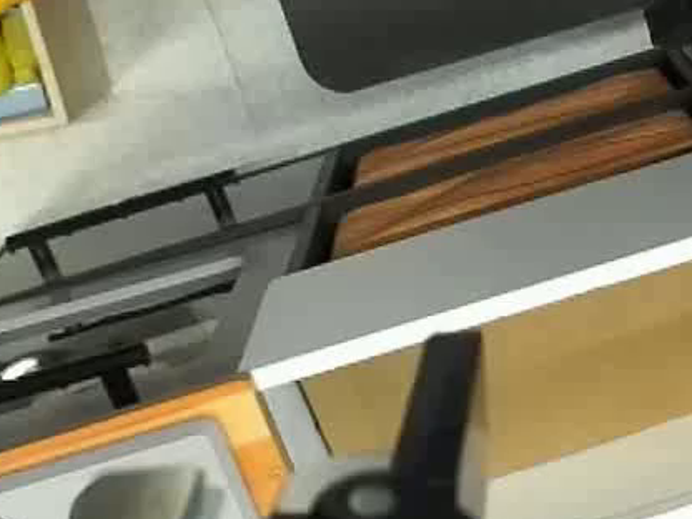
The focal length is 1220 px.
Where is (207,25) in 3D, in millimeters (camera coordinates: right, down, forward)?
(-132, -232, 1262)

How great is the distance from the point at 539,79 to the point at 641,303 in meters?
0.523

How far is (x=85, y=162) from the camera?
4.349ft

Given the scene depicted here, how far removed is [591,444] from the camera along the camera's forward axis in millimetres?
816

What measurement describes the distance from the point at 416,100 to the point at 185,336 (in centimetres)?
48.3

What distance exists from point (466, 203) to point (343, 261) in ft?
0.455

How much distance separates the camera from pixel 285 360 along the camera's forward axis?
759mm

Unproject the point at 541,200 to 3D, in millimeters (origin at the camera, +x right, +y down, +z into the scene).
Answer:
(138, -42, 860)

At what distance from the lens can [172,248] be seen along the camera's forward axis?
1118mm

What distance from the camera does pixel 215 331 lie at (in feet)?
2.806

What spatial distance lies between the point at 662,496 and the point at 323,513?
0.673m

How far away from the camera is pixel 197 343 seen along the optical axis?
0.846 metres

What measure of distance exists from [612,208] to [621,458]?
0.551 ft

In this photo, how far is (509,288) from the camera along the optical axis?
736mm

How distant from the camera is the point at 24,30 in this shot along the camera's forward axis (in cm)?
114.3

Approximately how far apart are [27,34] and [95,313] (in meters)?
0.277

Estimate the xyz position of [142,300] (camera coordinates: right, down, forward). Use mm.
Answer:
(-153, 31, 1009)

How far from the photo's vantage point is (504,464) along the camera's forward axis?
32.57 inches
